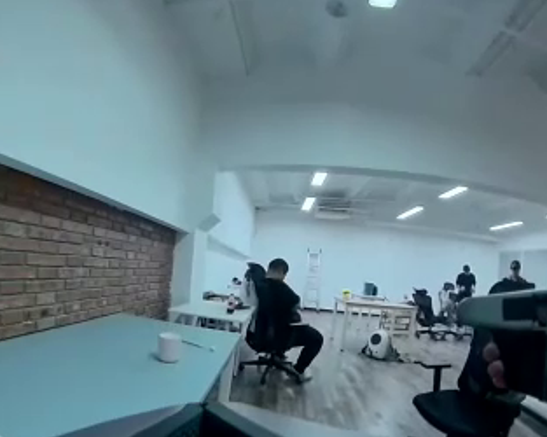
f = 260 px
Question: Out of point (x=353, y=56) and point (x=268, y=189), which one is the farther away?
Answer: point (x=268, y=189)

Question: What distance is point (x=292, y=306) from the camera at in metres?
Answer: 2.38 metres

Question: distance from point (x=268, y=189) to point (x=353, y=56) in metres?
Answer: 3.44 metres

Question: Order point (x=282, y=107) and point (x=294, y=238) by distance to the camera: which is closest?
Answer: point (x=282, y=107)

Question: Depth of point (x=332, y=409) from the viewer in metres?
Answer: 1.88 metres

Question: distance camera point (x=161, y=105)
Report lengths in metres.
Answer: 1.69 metres

